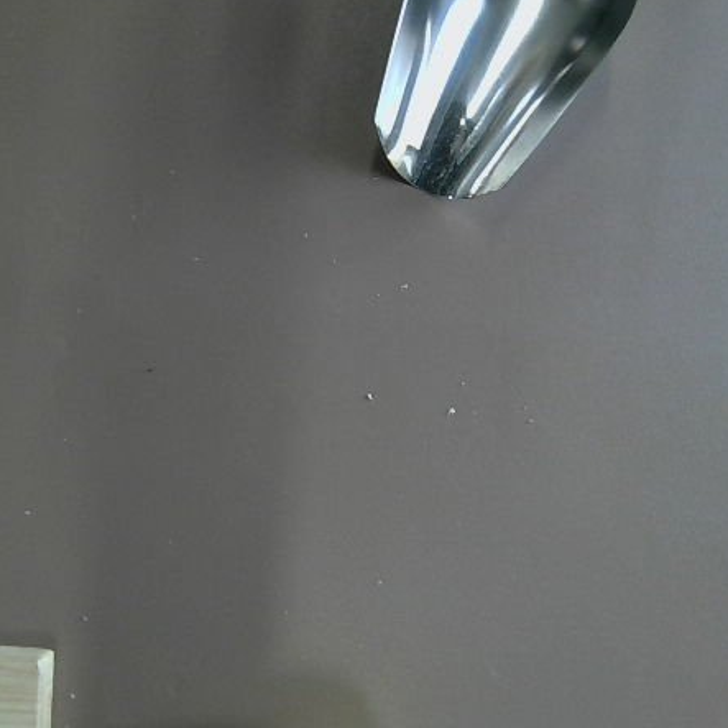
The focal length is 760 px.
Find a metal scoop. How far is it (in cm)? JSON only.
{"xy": [508, 22], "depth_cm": 34.8}
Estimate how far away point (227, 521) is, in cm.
36.2
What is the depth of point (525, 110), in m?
0.345
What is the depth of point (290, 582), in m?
0.361
